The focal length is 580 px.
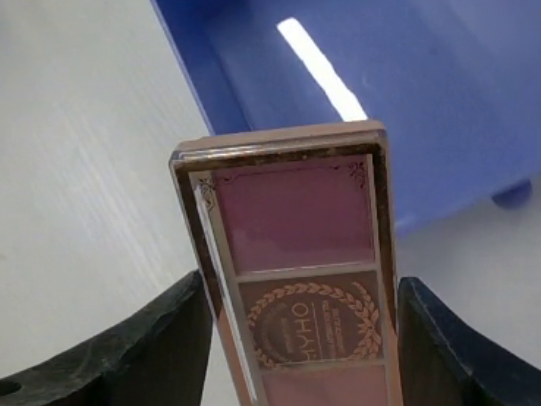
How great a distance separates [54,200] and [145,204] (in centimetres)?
6.0

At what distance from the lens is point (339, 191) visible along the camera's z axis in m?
0.125

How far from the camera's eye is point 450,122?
29.9 cm

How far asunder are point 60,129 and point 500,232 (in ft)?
0.871

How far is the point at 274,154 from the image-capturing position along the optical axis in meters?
0.122

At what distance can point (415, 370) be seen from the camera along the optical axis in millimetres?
105

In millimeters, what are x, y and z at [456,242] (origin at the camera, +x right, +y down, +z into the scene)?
(99, 21, 299)

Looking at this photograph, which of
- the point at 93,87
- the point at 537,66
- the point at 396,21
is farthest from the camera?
the point at 93,87

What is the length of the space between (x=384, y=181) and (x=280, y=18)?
224 mm

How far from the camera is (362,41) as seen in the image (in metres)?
0.312

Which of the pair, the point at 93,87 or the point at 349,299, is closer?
the point at 349,299

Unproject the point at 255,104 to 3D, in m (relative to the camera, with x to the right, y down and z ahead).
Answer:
(-0.008, -0.055, 0.328)

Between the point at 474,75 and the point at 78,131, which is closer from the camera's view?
the point at 474,75

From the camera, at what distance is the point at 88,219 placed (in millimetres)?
358

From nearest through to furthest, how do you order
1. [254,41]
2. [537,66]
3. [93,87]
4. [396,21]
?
[537,66] < [396,21] < [254,41] < [93,87]

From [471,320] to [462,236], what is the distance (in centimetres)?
4.5

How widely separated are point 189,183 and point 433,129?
0.675ft

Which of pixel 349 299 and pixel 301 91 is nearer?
pixel 349 299

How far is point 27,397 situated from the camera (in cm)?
7.3

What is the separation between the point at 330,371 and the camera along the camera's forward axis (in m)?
0.152

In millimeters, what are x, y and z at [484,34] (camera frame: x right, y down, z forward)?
(113, -89, 295)

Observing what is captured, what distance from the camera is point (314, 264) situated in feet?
0.443

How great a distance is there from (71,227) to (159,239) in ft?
0.190
